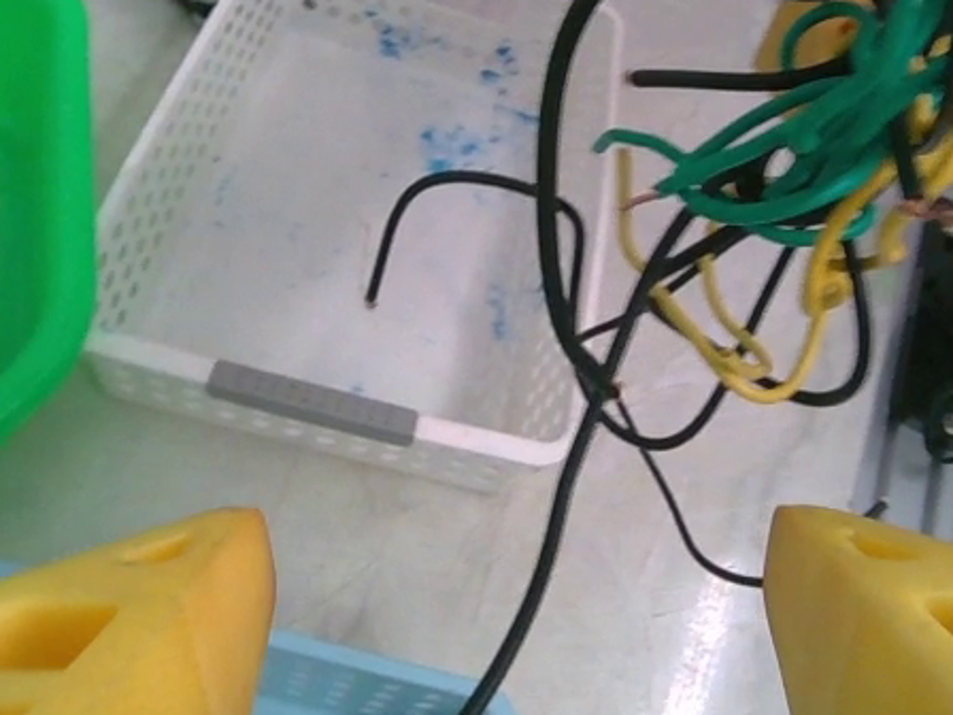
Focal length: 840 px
Question: Which side of the frame should the arm head for if it wants to avoid the grey strip near [275, 394]: right or left?
Answer: Right.

Question: If only the right half of the picture were kept, would the part of the blue tray near [326, 694] be cropped out?
Answer: Yes.

